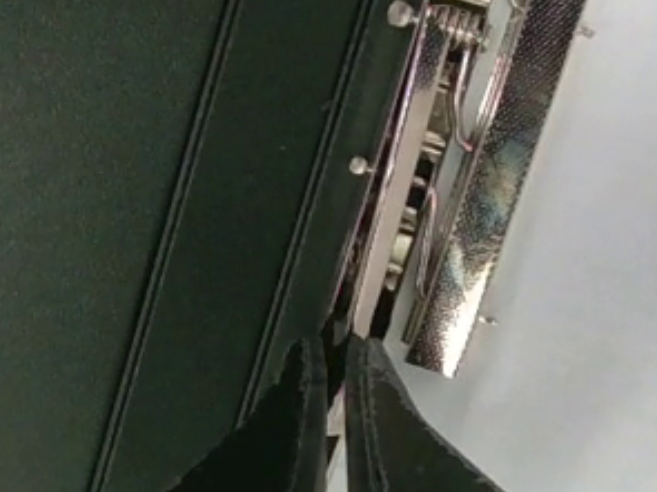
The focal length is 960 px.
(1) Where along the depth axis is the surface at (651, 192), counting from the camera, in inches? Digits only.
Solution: 6.3
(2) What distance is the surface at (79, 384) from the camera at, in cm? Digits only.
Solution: 15.6
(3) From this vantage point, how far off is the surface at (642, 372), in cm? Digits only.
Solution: 16.5
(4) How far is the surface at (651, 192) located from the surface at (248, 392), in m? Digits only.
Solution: 0.075
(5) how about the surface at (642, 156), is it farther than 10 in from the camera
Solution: nope
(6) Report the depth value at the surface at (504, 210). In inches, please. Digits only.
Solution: 6.2
